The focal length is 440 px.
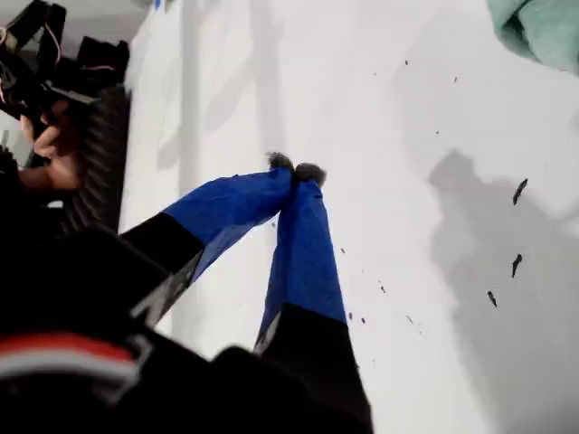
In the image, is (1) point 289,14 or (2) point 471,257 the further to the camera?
(1) point 289,14

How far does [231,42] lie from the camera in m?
0.384

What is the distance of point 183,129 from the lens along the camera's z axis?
46.1cm

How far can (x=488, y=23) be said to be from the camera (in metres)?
0.191

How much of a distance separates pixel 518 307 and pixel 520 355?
18 millimetres

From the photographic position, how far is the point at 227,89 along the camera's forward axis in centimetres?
38.4

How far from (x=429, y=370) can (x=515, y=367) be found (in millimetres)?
41

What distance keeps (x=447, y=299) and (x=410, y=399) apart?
0.053 meters

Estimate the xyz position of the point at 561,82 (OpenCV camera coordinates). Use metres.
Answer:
(0.101, -0.049, 0.164)

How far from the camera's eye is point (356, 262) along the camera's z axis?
9.80 inches

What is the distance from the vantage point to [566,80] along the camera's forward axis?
163 mm

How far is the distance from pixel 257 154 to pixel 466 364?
0.687ft

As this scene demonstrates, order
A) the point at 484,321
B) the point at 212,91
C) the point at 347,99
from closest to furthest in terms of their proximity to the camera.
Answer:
the point at 484,321 → the point at 347,99 → the point at 212,91

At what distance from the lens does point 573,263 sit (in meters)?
0.160

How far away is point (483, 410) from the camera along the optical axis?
0.604 ft

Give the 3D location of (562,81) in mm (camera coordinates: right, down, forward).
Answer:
(101, -50, 164)

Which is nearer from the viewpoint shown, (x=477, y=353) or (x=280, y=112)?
(x=477, y=353)

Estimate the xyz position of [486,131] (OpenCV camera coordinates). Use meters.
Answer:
(0.084, -0.036, 0.188)

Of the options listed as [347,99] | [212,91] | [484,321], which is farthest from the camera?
[212,91]

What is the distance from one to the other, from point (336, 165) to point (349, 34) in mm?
76

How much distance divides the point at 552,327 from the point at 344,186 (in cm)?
12.9

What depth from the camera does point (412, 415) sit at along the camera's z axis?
0.211 metres
